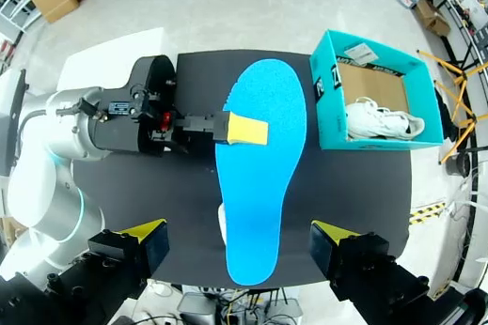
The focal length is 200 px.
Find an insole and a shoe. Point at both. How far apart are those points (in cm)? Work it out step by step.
Insole: at (254, 172), depth ≈ 19.4 cm
Shoe: at (369, 120), depth ≈ 44.5 cm
Difference across the image ≈ 34.5 cm
Depth difference = 44.5 - 19.4 = 25.1 cm
Total distance = sqrt(difference across the image^2 + depth difference^2) = sqrt(34.5^2 + 25.1^2) = 42.7 cm
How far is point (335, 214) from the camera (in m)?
0.50
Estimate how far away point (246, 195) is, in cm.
19.5
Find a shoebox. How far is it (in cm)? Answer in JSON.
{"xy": [353, 68], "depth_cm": 53.3}
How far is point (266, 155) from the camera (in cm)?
19.3
